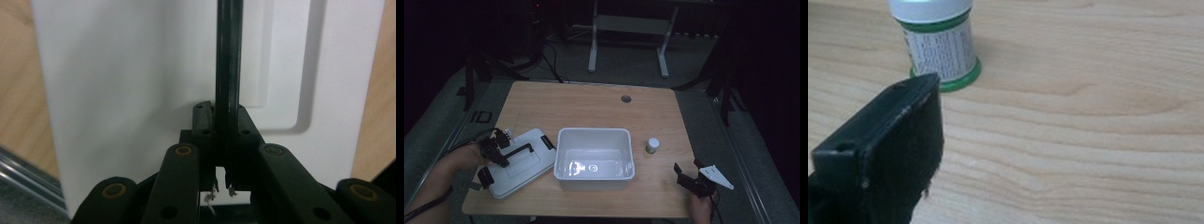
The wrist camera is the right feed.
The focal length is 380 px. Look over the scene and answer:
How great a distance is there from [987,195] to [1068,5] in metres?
0.17

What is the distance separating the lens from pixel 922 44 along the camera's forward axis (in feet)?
0.63

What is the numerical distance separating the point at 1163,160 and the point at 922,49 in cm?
12.5

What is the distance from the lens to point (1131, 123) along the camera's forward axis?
180 mm

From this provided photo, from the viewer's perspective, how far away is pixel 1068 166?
0.16 metres

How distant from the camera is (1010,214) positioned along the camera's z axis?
0.15m

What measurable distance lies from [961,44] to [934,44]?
0.01 metres

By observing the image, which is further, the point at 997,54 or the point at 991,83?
the point at 997,54

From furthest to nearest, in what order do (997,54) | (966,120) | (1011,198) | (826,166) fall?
(997,54) → (966,120) → (1011,198) → (826,166)

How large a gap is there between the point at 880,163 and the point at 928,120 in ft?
0.07

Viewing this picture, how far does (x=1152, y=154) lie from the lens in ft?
0.54

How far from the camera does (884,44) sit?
25.1 cm

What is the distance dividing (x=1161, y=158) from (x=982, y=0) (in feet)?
0.61

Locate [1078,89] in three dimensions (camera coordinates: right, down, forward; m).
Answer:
(0.039, -0.012, 0.202)

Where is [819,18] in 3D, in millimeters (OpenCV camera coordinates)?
(-132, -68, 284)

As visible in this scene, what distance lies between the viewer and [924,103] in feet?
0.28

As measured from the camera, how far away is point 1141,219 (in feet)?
0.47

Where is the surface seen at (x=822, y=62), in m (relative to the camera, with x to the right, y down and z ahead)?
(-0.108, -0.031, 0.240)

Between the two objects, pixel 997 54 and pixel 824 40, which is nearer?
pixel 997 54

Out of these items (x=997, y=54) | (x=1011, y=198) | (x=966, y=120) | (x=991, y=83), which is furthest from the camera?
(x=997, y=54)

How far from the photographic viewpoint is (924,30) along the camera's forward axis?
0.18 m

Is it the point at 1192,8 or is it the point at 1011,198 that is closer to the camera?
the point at 1011,198

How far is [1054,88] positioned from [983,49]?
0.06 meters
